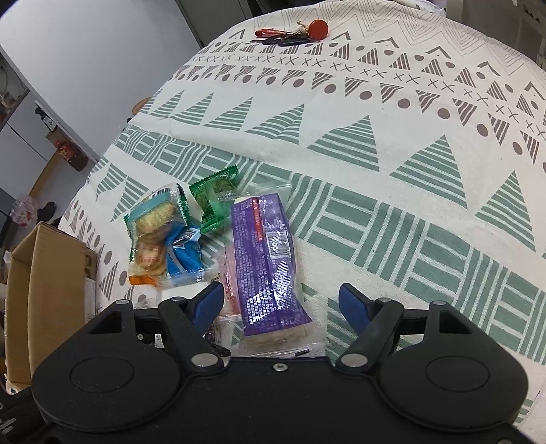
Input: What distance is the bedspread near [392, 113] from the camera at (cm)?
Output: 23 centimeters.
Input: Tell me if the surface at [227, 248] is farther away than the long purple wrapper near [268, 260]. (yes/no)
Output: Yes
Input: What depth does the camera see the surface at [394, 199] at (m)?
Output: 0.18 meters from the camera.
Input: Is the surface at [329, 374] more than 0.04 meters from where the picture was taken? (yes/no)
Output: Yes
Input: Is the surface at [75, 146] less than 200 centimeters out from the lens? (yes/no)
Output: Yes
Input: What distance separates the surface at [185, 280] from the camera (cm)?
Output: It's about 20 centimeters away.
